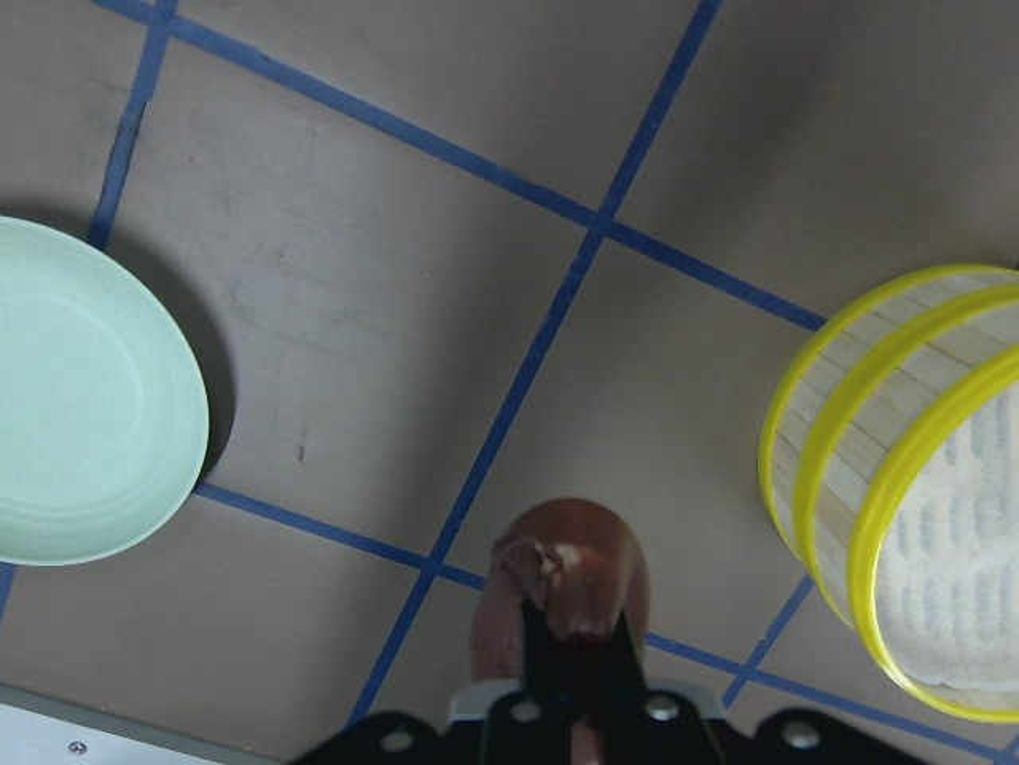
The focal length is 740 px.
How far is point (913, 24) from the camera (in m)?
0.387
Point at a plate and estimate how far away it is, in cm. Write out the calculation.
Location: (104, 407)
Opposite edges: (104, 255), (104, 557)
Apparent span = 557 − 255 = 302 px
Real span ≈ 17.2 cm
Distance from the camera = focal length × real span ÷ apparent span = 740 × 17.2 ÷ 302 = 42.1 cm
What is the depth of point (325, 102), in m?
0.373
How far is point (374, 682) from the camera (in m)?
0.490
